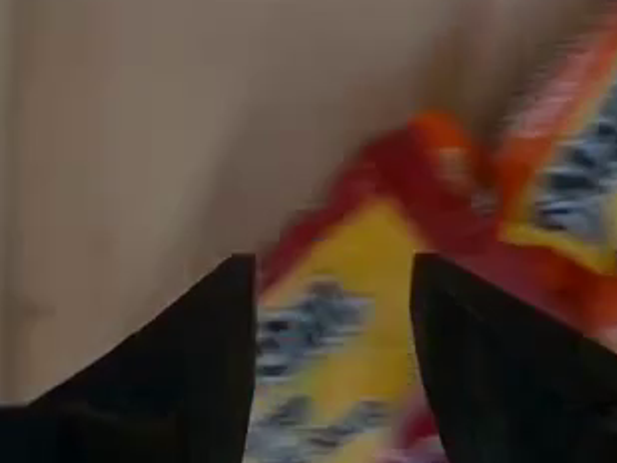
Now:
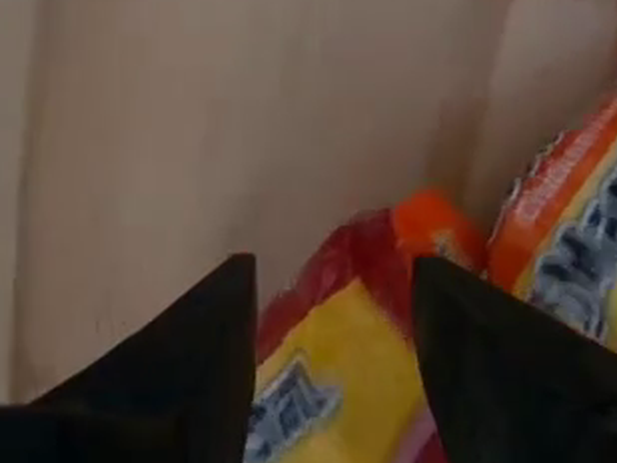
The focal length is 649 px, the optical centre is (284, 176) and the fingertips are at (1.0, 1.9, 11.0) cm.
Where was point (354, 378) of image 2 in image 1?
[381, 290]
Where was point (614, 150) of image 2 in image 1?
[608, 72]
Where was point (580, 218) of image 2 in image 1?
[578, 136]
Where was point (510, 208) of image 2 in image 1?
[512, 127]
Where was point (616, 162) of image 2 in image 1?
[611, 83]
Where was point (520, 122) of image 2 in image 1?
[519, 35]
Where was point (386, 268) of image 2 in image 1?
[413, 183]
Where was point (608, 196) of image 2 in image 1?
[604, 115]
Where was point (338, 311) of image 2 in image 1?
[362, 227]
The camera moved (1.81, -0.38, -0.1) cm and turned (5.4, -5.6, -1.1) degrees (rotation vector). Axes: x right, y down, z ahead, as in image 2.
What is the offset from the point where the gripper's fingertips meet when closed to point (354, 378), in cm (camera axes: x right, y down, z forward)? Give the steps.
In image 1: (381, 290)
Lens distortion: small
Without the rotation = (381, 290) rotated by (-5.4, 5.6, 1.1) degrees = (447, 360)
Disparity in x = 447 - 354 = 93 px
Pixels from centre = 447 - 284 = 163 px
Depth = (focal length * move right - pixels from centre * move ahead) / disparity = (649 * 1.81 - 163 * (-0.1)) / 93 = (1174.69 - (-16.3)) / 93 = 1190.99 / 93 = 12.8 cm
Right of the camera = (x - centre x) * depth / focal length = (354 - 284) * 12.8 / 649 = 1.4 cm
Down from the camera = (y - centre y) * depth / focal length = (378 - 176) * 12.8 / 649 = 4.0 cm
From the fingertips = (right, down, depth) - fingertips = (1.4, 4.0, 12.8) - (1.0, 1.9, 11.0) = (0.4, 2.1, 1.8) cm
Between the fingers? no
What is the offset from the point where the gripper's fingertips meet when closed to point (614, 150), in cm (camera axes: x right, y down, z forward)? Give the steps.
In image 1: (608, 72)
Lens distortion: small
Without the rotation = (608, 72) rotated by (-5.4, 5.6, 1.1) degrees = (689, 137)
Disparity in x = 689 - 614 = 75 px
Pixels from centre = 689 - 284 = 405 px
Depth = (focal length * move right - pixels from centre * move ahead) / disparity = (649 * 1.81 - 405 * (-0.1)) / 75 = (1174.69 - (-40.5)) / 75 = 1215.19 / 75 = 16.2 cm
Right of the camera = (x - centre x) * depth / focal length = (614 - 284) * 16.2 / 649 = 8.2 cm
Down from the camera = (y - centre y) * depth / focal length = (150 - 176) * 16.2 / 649 = -0.6 cm
From the fingertips = (right, down, depth) - fingertips = (8.2, -0.6, 16.2) - (1.0, 1.9, 11.0) = (7.2, -2.5, 5.2) cm
Between the fingers? no
